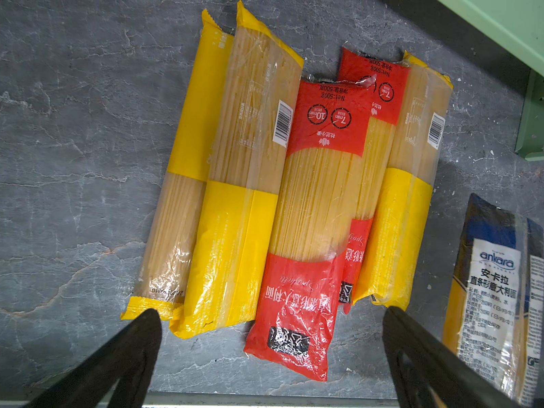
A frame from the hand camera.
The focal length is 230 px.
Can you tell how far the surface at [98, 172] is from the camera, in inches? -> 8.5
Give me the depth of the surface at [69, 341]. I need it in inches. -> 8.5
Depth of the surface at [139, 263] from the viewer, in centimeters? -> 22.8
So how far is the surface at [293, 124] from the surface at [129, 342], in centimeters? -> 21.8
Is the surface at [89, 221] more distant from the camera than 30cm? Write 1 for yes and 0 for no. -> 0
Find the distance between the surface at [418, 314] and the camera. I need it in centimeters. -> 32.6
